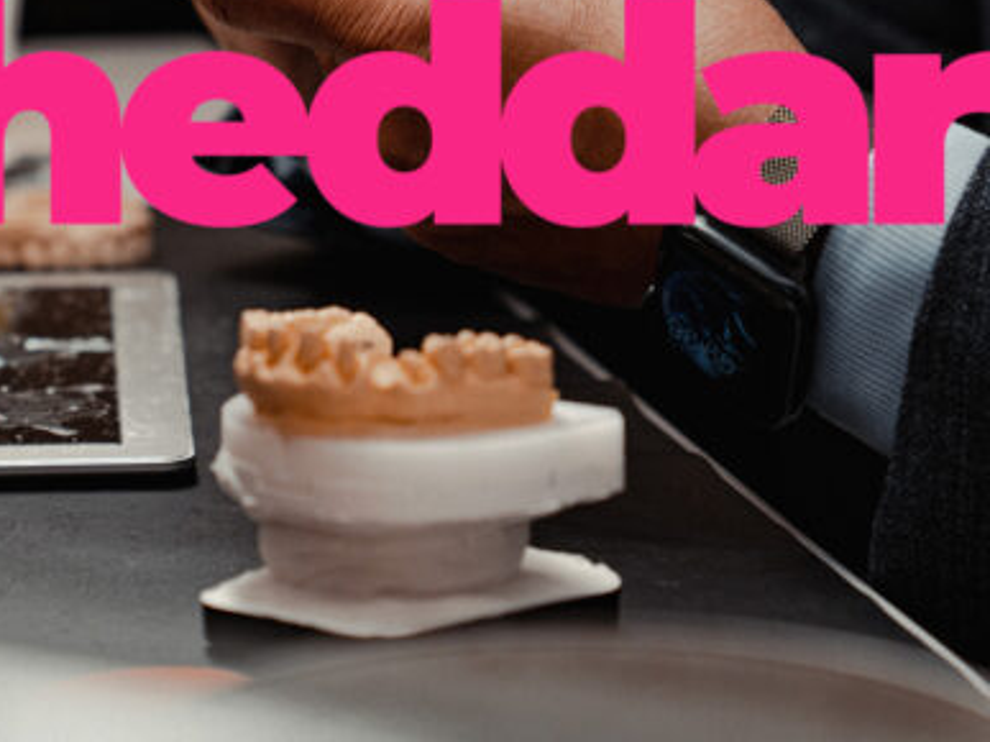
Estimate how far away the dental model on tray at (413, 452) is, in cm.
57.9
